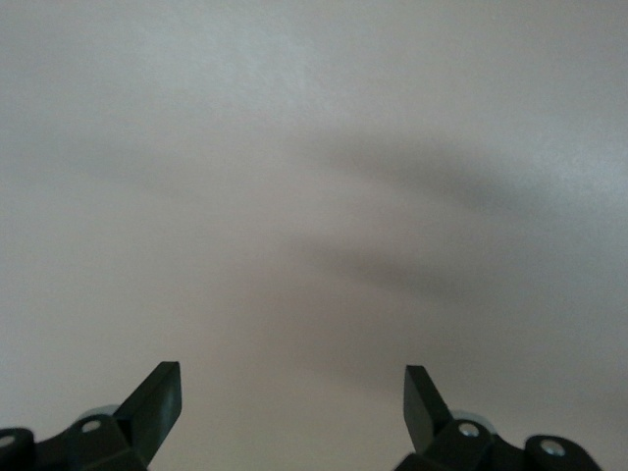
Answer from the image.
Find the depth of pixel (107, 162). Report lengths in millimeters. 374
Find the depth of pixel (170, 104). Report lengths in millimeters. 353
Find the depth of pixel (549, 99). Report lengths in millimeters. 331
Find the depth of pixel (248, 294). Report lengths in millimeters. 412
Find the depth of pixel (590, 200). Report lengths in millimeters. 356
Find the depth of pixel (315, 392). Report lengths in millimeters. 447
